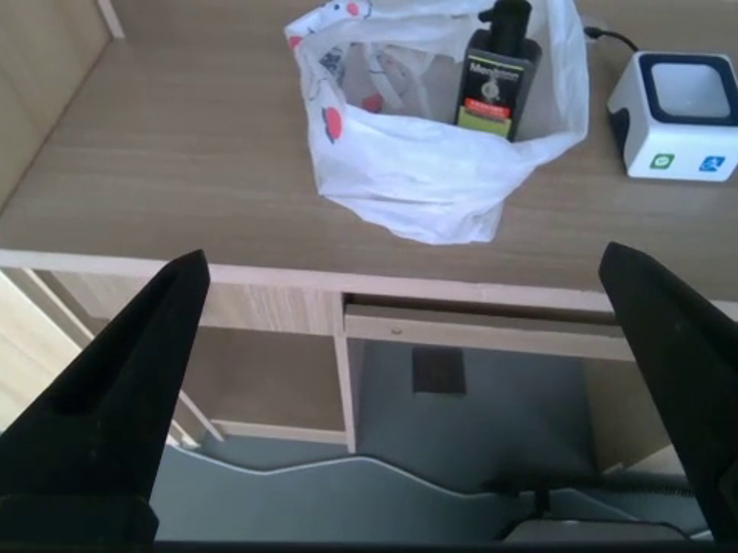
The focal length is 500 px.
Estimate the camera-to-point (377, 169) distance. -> 40.5 cm
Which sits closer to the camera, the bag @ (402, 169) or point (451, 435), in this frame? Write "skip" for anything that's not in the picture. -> the bag @ (402, 169)
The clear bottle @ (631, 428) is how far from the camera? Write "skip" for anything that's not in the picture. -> skip
